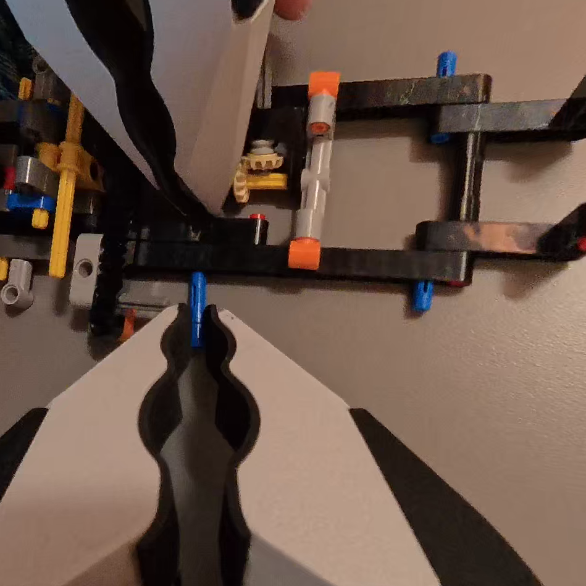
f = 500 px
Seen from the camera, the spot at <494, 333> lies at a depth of 14.7 centimetres.
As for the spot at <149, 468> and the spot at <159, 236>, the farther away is the spot at <159, 236>.
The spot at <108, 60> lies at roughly 11.5 centimetres from the camera.
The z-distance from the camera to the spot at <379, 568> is 6.5 centimetres.
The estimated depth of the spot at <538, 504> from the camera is 13.4 centimetres.
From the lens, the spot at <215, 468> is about 14.4 centimetres away.
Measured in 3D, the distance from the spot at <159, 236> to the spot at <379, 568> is 12.0 centimetres.
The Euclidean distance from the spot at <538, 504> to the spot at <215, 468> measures 8.5 centimetres.
